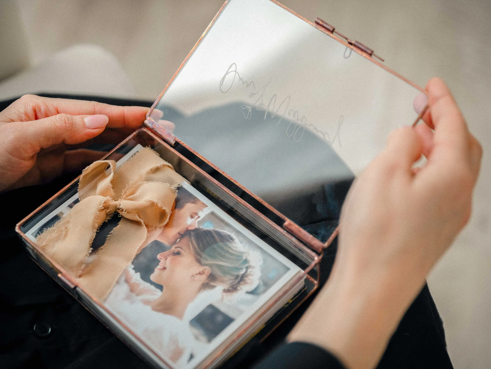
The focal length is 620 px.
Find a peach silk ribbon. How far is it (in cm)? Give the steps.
Location: (98, 205)
Endpoints: (68, 271), (161, 159)
Apparent size = sqrt((161 - 68)^2 + (271 - 159)^2) = 146 px
Real size: about 9.0 cm
Distance = focal length * real size / apparent size = 620 * 9.0 / 146 = 38.2 cm
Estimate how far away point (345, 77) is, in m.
0.395
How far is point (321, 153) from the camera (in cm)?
40.0
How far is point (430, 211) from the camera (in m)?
0.331
